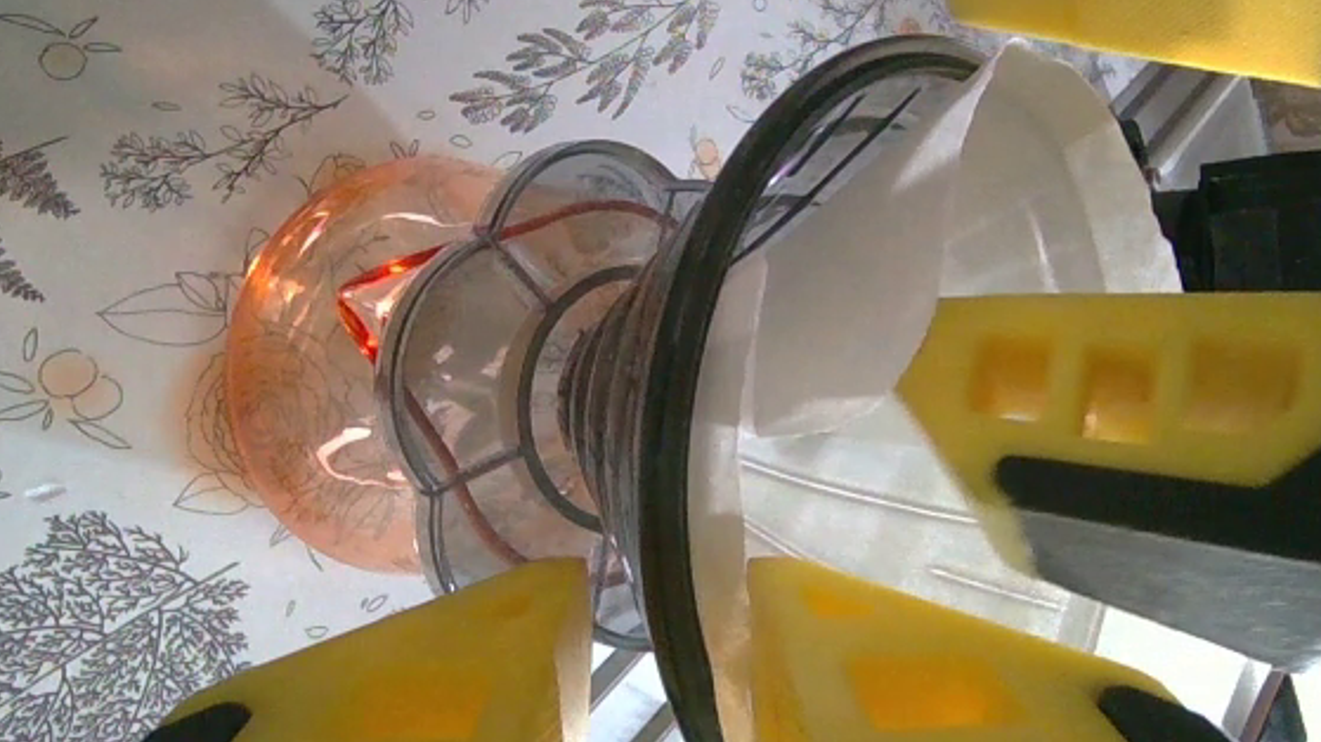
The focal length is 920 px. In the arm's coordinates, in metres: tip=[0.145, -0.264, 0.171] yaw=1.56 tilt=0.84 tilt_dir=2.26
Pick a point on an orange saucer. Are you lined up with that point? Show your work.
Orange saucer: pixel (282, 405)
Where the gripper would land if lowered vertically: (673, 598)
Offset right in the picture: about 0.012 m (as if seen from straight overhead; perspective puts the point's pixel left of the landing spot)
Offset up in the picture: about 0.007 m
Picture right, in the arm's axes = (cos(yaw), sin(yaw)) = (cos(1.56), sin(1.56)) = (0.011, 1.000)
Picture up, in the arm's axes = (-sin(yaw), cos(yaw)) = (-1.000, 0.011)
Move = offset right * picture right + offset up * picture up = 0.012 * (0.011, 1.000) + 0.007 * (-1.000, 0.011) = (-0.007, 0.012) m
Target = tip + move = (0.145, -0.264) + (-0.007, 0.012) = (0.138, -0.252) m
Length of the move = sqrt((-0.007)^2 + 0.012^2) = 0.014 m
Lined up (within 0.02 m)? 0.014 < 0.02, so yes
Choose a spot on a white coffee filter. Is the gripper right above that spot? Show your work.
White coffee filter: pixel (1003, 216)
Where the gripper would land if lowered vertically: (673, 598)
Offset right in the picture: about 0.068 m
Offset up in the picture: about 0.043 m
Picture right, in the arm's axes = (cos(yaw), sin(yaw)) = (cos(1.56), sin(1.56)) = (0.011, 1.000)
Picture up, in the arm's axes = (-sin(yaw), cos(yaw)) = (-1.000, 0.011)
Move = offset right * picture right + offset up * picture up = 0.068 * (0.011, 1.000) + 0.043 * (-1.000, 0.011) = (-0.042, 0.068) m
Target = tip + move = (0.145, -0.264) + (-0.042, 0.068) = (0.103, -0.196) m
Length of the move = sqrt((-0.042)^2 + 0.068^2) = 0.080 m
Lined up (within 0.02 m)? 0.080 >= 0.02, so no
